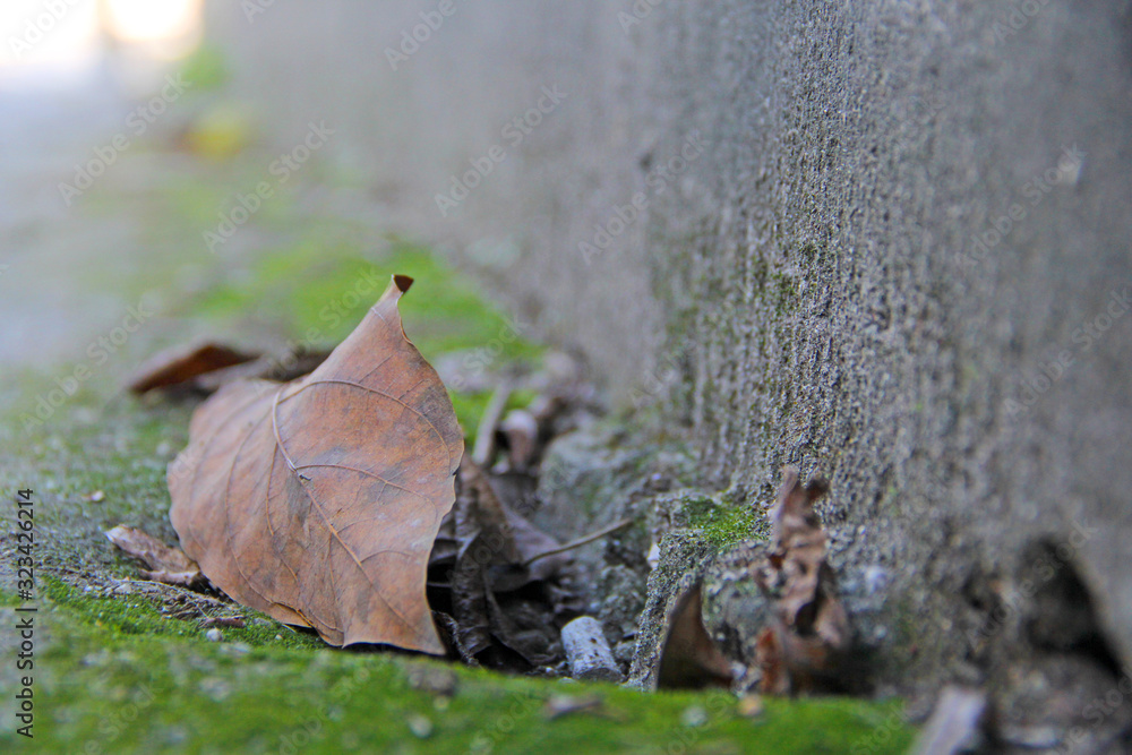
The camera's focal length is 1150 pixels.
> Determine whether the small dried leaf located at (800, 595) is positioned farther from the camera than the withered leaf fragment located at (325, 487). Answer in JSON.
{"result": false}
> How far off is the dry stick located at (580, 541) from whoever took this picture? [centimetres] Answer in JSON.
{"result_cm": 28}
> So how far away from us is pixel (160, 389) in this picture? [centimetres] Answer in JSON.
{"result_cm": 38}
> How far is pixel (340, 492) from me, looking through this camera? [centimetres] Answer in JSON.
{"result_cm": 24}
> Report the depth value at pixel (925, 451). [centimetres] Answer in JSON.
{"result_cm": 20}
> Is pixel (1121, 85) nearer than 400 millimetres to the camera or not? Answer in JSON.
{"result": true}
